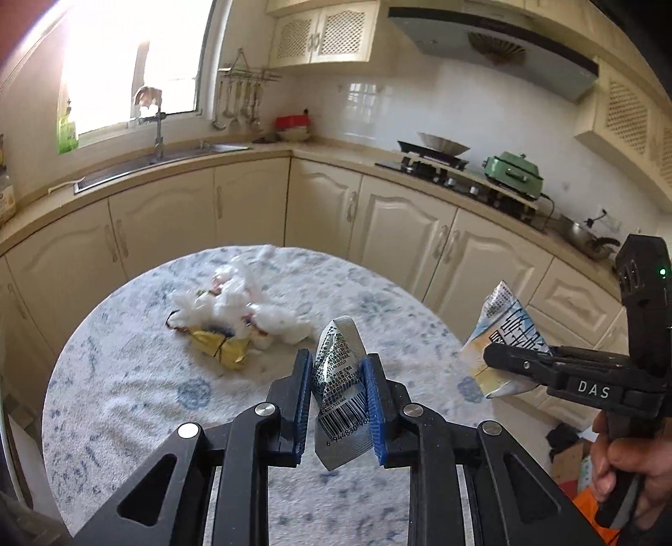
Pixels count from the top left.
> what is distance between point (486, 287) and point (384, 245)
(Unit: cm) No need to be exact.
46 centimetres.
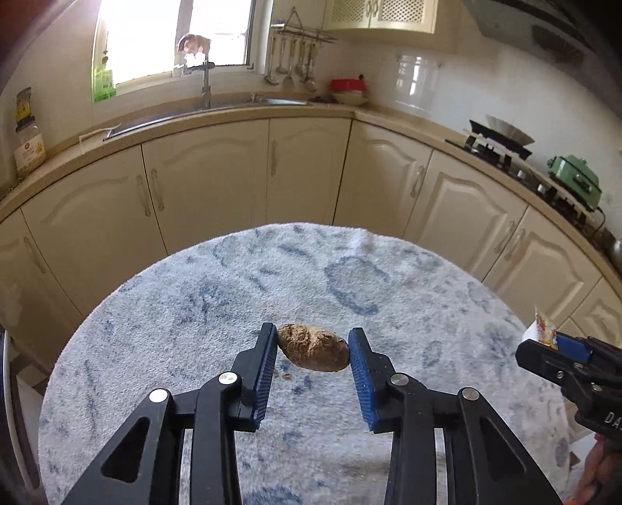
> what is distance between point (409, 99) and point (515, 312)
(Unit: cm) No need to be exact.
129 centimetres.
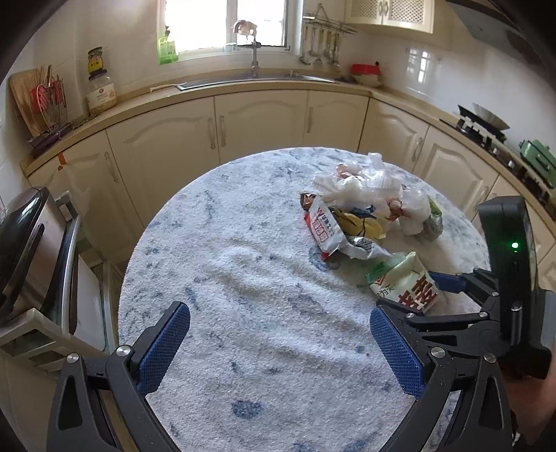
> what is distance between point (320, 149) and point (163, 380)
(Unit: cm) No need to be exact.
48 centimetres.
